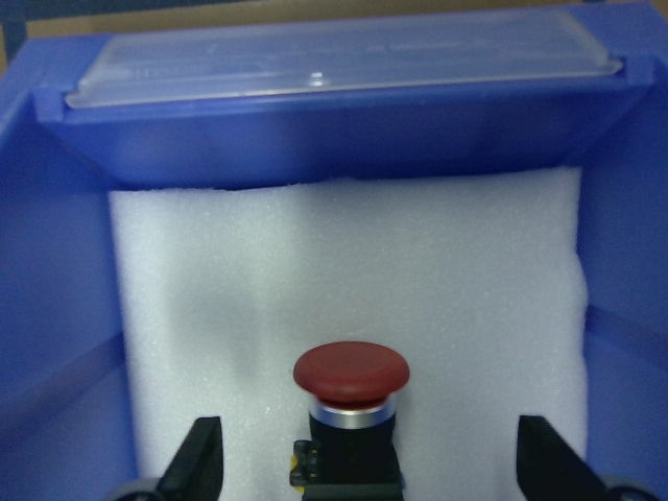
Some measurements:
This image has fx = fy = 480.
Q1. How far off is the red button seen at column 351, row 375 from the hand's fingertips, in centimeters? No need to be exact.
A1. Around 2 centimeters to the red button seen at column 351, row 375.

